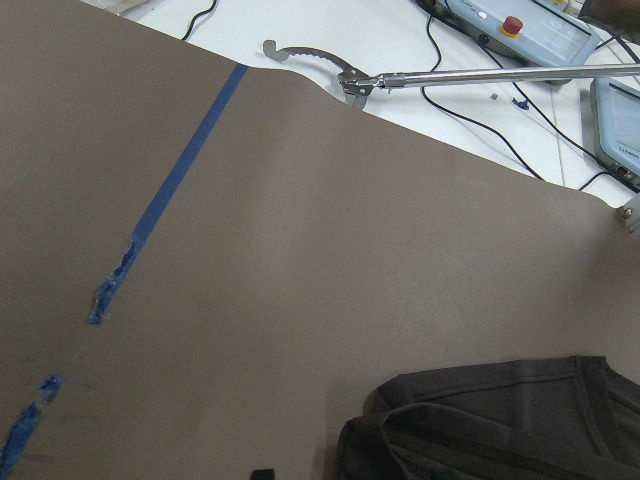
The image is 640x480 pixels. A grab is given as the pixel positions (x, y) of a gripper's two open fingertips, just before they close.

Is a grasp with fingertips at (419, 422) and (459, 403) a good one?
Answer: No

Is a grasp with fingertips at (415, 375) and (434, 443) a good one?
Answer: Yes

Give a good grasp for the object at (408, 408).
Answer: [[415, 389], [421, 430]]

